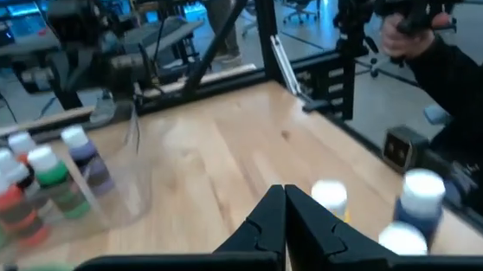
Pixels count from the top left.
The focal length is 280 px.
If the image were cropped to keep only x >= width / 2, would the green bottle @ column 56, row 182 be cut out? Yes.
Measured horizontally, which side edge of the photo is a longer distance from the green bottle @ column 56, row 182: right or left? Right.
